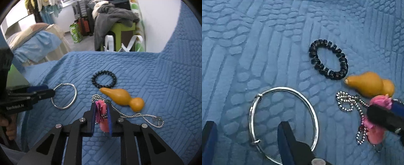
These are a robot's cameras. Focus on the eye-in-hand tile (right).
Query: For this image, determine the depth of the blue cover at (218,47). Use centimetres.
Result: 15 cm from the camera.
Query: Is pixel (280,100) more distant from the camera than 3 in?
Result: Yep
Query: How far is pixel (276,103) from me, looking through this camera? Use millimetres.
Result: About 153 mm.
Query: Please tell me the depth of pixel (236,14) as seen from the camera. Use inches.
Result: Roughly 7 in from the viewpoint.
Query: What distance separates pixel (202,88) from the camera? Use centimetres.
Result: Pixel (202,88) sits about 12 cm away.
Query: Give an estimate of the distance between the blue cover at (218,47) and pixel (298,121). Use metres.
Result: It comes to 0.09 m.
